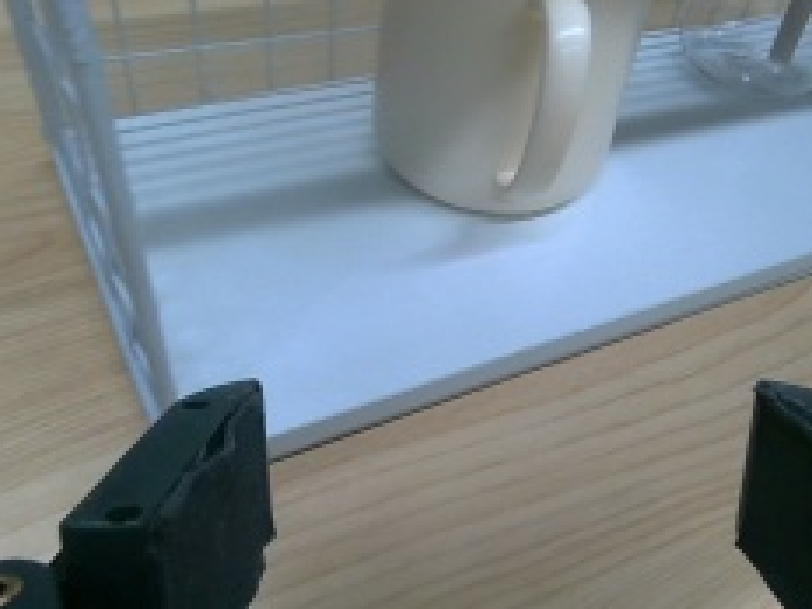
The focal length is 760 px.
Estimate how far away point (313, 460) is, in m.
0.208
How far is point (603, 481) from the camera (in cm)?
21.5
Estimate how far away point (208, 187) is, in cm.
25.2
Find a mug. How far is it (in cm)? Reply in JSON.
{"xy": [505, 43], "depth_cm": 20.6}
